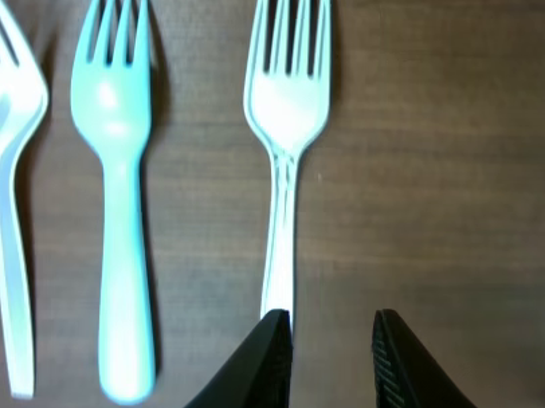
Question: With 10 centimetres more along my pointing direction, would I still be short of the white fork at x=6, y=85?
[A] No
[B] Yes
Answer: A

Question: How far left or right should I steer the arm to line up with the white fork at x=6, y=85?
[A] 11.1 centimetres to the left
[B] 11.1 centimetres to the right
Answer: A

